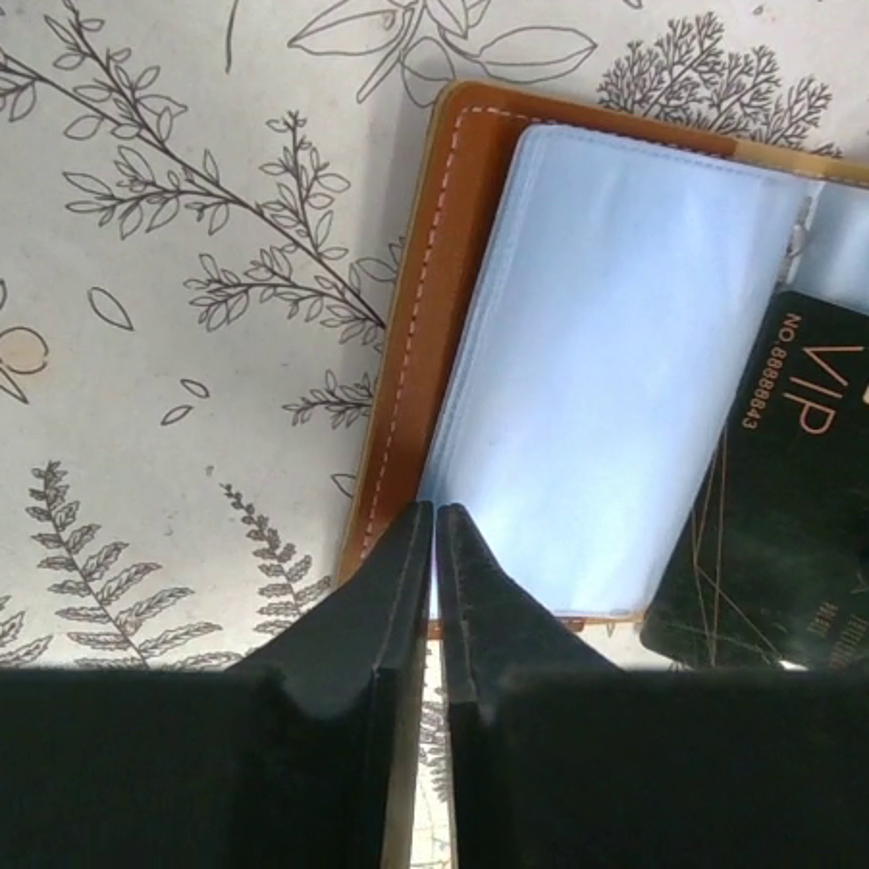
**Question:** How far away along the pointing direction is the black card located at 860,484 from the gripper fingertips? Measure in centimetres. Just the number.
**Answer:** 1.1

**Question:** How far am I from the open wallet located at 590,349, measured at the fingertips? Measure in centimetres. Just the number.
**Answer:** 4.1

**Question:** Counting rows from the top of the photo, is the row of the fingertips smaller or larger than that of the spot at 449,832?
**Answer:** smaller

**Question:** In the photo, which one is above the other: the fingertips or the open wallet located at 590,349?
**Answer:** the open wallet located at 590,349

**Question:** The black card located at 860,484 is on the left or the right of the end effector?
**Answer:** right

